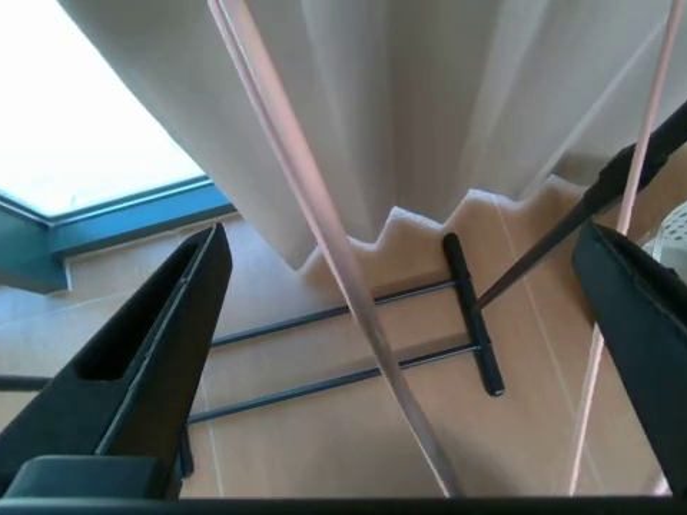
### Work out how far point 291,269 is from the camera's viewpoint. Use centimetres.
around 123.2 centimetres

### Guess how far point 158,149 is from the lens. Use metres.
around 1.104 metres

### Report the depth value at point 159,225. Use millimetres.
around 1246 millimetres

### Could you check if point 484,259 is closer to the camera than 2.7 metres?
yes

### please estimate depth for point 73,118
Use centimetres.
around 94.2 centimetres

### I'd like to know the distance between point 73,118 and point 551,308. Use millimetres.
around 1145 millimetres

